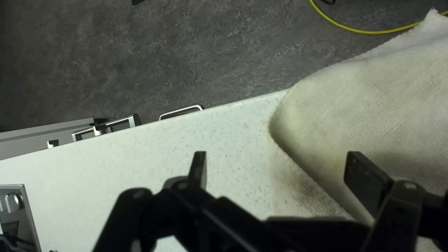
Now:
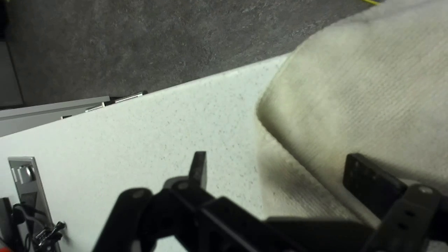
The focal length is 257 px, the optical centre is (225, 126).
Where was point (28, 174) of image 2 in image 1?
[16, 202]
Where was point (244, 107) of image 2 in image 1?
[249, 134]
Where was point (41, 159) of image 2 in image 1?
[32, 186]
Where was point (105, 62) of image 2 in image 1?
[89, 84]
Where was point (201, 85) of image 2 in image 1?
[207, 115]
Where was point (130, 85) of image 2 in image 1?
[115, 107]
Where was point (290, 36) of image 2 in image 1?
[272, 58]
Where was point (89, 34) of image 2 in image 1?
[72, 56]
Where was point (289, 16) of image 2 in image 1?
[271, 40]
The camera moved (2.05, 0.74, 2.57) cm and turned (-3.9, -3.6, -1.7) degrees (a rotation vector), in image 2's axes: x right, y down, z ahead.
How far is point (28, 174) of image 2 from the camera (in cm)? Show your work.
Same point in image 1: (16, 202)
Lens distortion: small
With the camera's turn undone = (16, 202) rotated by (3.9, 3.6, 1.7) degrees = (43, 175)
Shift in x = 43 - 28 = 15 px
Pixels from centre = 43 - 225 = -182 px
Depth = (focal length · move right - pixels from centre · move ahead) / shift = (257 · 2.05 - (-182) · 2.57) / 15 = (526.85 - (-467.74)) / 15 = 994.59 / 15 = 66.3 cm
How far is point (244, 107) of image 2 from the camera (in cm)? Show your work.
Same point in image 1: (249, 134)
Lens distortion: small
With the camera's turn undone = (249, 134) rotated by (3.9, 3.6, 1.7) degrees = (265, 117)
Shift in x = 265 - 244 = 21 px
Pixels from centre = 265 - 225 = 40 px
Depth = (focal length · move right - pixels from centre · move ahead) / shift = (257 · 2.05 - 40 · 2.57) / 21 = (526.85 - 102.8) / 21 = 424.05 / 21 = 20.2 cm
